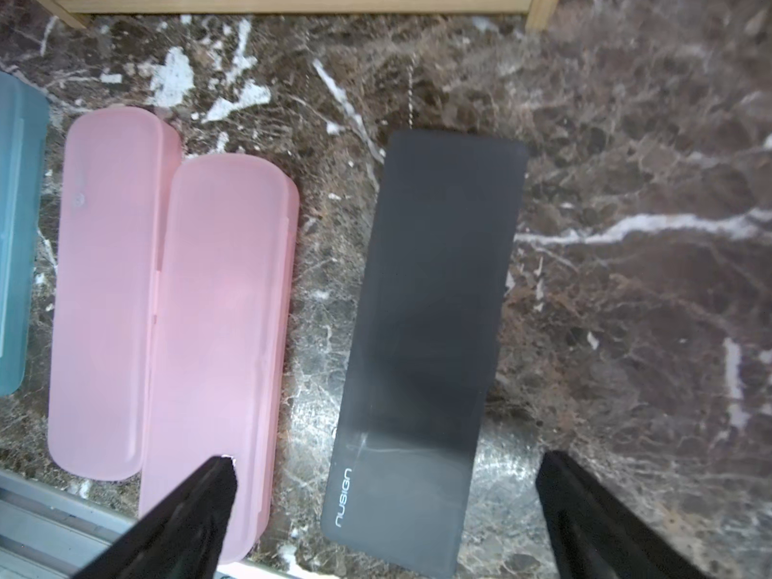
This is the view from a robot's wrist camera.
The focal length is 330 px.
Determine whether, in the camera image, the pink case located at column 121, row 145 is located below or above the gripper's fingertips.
above
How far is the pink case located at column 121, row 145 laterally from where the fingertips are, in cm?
16.3 cm to the left
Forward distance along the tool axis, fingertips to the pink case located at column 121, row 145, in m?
0.155 m
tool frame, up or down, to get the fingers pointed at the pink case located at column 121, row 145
up
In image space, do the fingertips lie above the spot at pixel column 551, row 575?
yes
